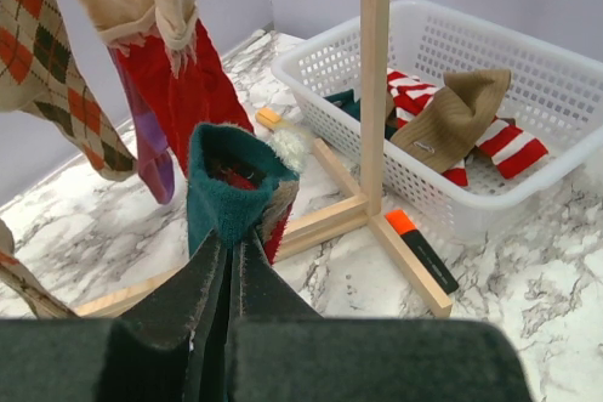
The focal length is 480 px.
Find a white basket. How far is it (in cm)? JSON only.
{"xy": [574, 101], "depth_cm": 54.2}
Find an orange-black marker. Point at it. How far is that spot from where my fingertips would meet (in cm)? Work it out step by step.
Where the fingertips would meet: pixel (234, 237), depth ≈ 14.9 cm
Orange-black marker: pixel (399, 220), depth ≈ 51.1 cm
Forward = object depth - fingertip depth = 51.1 - 14.9 = 36.2 cm
Right of the fingertips ≈ 16.1 cm
Down from the fingertips ≈ 2.8 cm
Distance = √(forward² + right² + down²) = √(36.2² + 16.1² + 2.8²) = 39.7 cm
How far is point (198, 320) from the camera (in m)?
0.078
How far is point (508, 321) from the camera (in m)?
0.430
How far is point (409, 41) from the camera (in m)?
0.702
